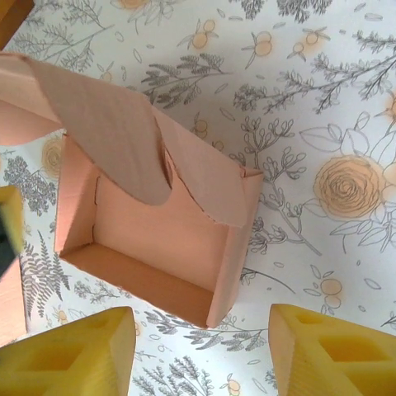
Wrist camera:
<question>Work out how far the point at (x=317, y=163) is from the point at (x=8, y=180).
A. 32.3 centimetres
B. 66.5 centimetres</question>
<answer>A</answer>
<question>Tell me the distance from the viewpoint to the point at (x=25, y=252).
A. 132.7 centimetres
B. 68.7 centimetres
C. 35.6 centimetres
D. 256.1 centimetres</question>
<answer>C</answer>
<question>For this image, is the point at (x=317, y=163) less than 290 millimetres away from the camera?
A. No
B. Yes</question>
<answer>B</answer>
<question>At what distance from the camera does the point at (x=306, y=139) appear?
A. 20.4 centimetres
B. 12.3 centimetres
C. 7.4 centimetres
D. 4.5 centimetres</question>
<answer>A</answer>
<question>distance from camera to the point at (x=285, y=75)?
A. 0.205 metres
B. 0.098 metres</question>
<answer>A</answer>
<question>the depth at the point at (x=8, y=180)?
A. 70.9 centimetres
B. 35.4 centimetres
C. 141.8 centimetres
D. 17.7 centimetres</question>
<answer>B</answer>
